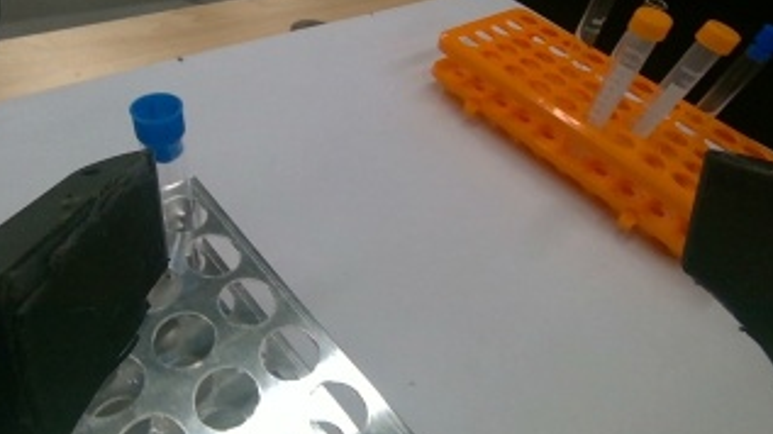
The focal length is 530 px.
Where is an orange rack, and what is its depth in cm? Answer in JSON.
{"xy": [520, 71], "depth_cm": 39.7}
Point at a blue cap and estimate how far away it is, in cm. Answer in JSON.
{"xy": [157, 115], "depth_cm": 16.5}
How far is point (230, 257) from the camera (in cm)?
19.1
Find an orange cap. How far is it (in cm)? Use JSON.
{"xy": [718, 37], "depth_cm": 30.7}
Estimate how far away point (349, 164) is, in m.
0.35
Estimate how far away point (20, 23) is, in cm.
150.3
